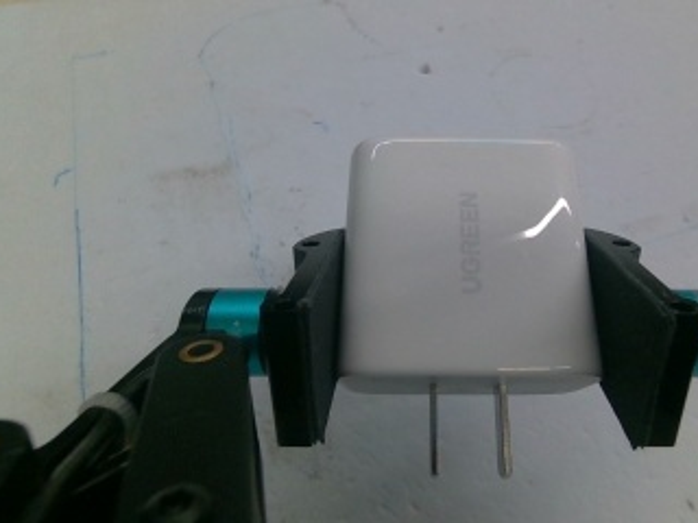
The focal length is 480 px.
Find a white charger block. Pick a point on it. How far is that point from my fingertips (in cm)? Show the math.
Where the fingertips would meet: at (459, 292), depth ≈ 11.4 cm
White charger block: at (467, 321), depth ≈ 8.8 cm
Forward = object depth - fingertip depth = 8.8 - 11.4 = -2.6 cm
Right of the fingertips ≈ -0.1 cm
Down from the fingertips ≈ 0.4 cm
Straight-line distance = √(forward² + right² + down²) = √((-2.6)² + (-0.1)² + 0.4²) = 2.6 cm
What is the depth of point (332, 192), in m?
0.174
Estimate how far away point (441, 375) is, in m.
0.085
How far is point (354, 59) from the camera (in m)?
0.216
